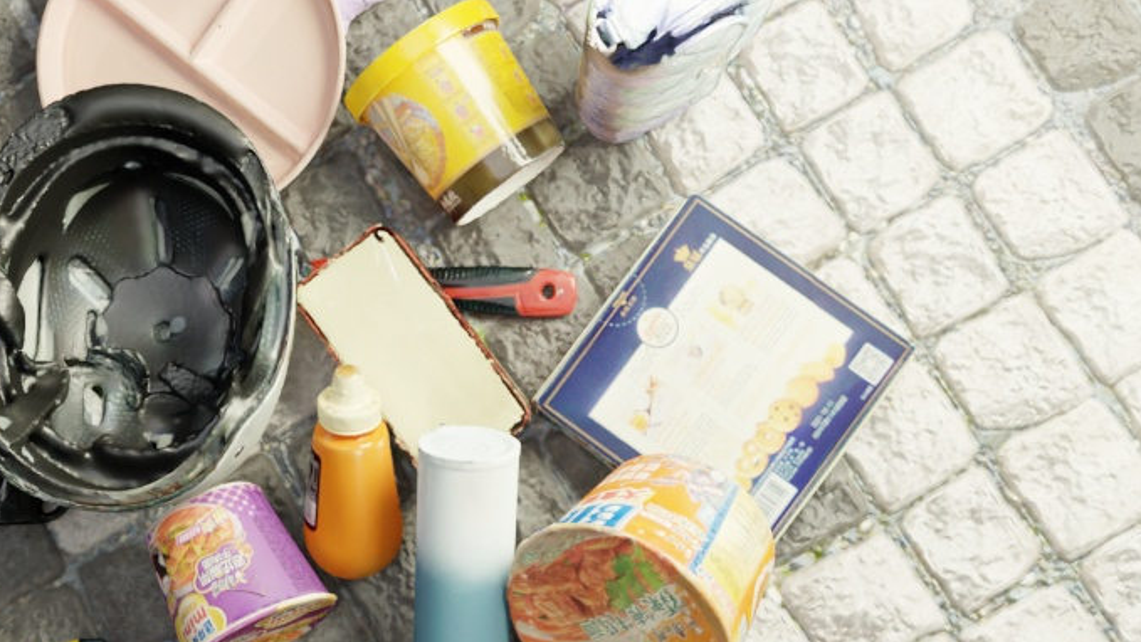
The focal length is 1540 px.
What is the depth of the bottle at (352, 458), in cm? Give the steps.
Opposite edges: (353, 366), (352, 580)
Physical size ≈ 14.0 cm
Size in the image = √((353 − 352)² + (580 − 366)²) = 214 px
Distance = focal length × physical size / size in the image = 1540 × 14.0 / 214 = 100.7 cm
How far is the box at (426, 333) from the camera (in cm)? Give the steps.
Opposite edges: (364, 234), (515, 434)
Physical size ≈ 16.8 cm
Size in the image = √((515 − 364)² + (434 − 234)²) = 251 px
Distance = focal length × physical size / size in the image = 1540 × 16.8 / 251 = 103.1 cm
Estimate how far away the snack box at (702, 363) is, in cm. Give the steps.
Opposite edges: (610, 297), (838, 459)
Physical size ≈ 18.7 cm
Size in the image = √((838 − 610)² + (459 − 297)²) = 280 px
Distance = focal length × physical size / size in the image = 1540 × 18.7 / 280 = 102.8 cm
